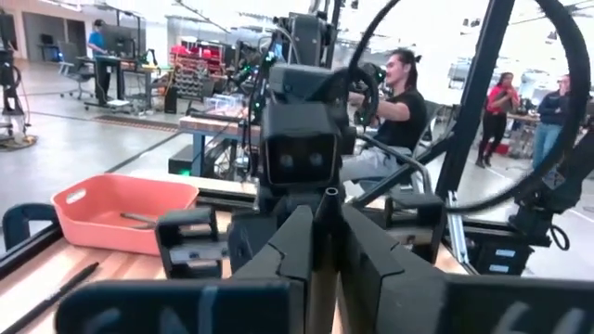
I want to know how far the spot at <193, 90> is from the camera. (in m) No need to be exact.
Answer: 4.8 metres
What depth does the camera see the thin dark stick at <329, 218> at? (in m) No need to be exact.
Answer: 0.1 metres
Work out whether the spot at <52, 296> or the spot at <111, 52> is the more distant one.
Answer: The spot at <111, 52>
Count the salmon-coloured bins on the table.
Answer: One
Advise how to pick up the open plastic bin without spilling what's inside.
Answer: Grip it firmly by its rim or handle cutout and keep it level while lifting.
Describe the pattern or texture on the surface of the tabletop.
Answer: Light wood with plank-like stripes
